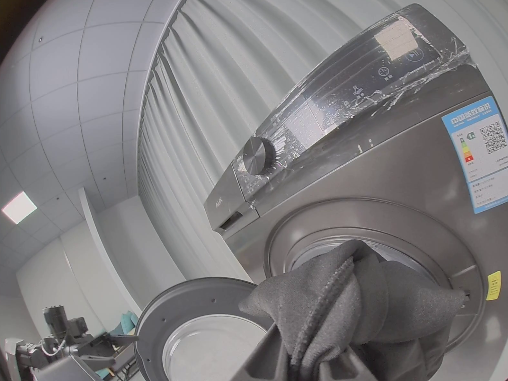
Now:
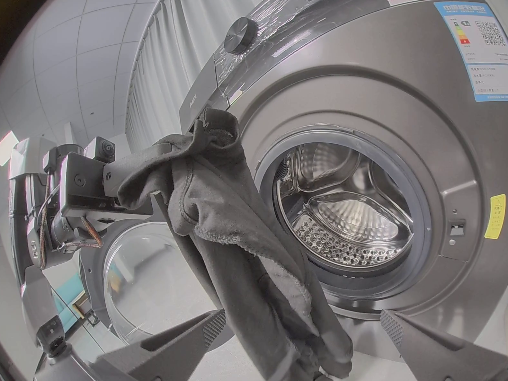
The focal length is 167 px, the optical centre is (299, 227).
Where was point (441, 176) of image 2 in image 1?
[447, 266]
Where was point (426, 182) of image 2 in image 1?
[435, 271]
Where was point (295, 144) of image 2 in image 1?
[322, 252]
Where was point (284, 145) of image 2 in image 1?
[313, 253]
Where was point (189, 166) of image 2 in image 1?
moved
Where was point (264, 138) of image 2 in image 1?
[292, 244]
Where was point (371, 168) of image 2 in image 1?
hidden
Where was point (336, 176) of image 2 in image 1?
hidden
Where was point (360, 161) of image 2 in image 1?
hidden
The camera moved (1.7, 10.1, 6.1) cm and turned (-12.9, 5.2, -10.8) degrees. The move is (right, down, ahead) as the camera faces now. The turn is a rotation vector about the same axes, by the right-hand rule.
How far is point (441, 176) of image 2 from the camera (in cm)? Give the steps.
Same point in image 1: (447, 266)
Lens distortion: too large to triangulate
Estimated depth ≈ 14.4 cm
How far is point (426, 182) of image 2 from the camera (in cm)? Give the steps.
Same point in image 1: (435, 271)
Lens distortion: too large to triangulate
Estimated depth ≈ 15.8 cm
